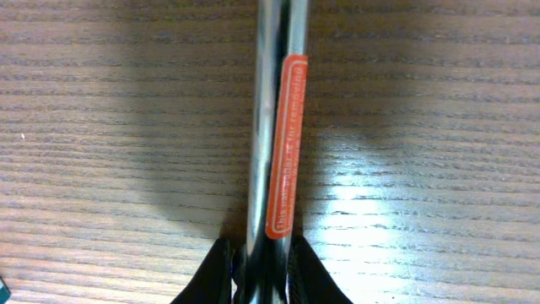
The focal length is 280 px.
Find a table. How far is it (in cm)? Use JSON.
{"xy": [439, 127], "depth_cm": 7.6}
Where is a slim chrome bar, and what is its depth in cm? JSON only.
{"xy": [272, 100], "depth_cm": 7.0}
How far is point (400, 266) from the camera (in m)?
0.10
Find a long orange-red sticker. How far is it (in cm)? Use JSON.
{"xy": [287, 144], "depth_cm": 7.2}
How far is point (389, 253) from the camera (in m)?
0.10
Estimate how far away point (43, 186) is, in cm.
9.4
